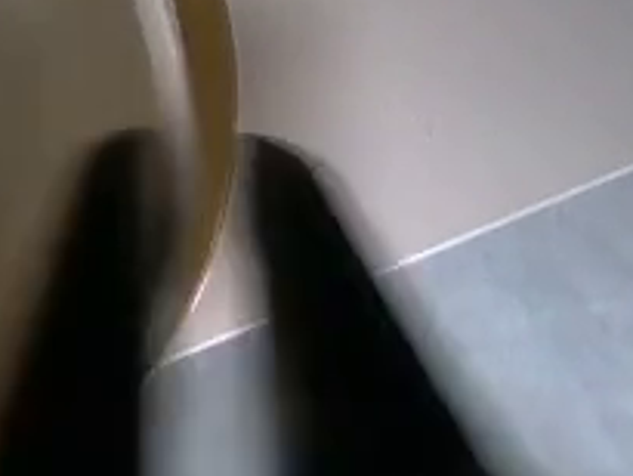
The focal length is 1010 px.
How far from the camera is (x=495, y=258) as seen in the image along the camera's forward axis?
23.98 inches

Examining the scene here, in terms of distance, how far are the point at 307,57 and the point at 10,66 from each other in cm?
5.1

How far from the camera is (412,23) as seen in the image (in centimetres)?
17.4

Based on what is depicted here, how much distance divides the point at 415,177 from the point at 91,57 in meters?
0.06

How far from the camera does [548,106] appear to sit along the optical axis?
174 mm

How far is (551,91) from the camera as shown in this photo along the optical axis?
0.568 ft

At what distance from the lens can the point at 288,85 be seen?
178mm

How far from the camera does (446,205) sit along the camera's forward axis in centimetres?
17.9

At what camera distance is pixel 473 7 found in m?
0.17

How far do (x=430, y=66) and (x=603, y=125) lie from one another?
29 millimetres

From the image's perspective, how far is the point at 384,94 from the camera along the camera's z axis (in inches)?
6.95

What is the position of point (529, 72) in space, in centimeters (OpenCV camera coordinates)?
(3.4, -2.7, 17.3)

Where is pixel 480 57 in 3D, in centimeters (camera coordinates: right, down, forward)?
(2.6, -3.0, 17.4)

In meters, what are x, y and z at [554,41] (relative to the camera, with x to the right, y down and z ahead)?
(0.037, -0.032, 0.172)

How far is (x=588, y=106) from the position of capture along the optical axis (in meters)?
0.17
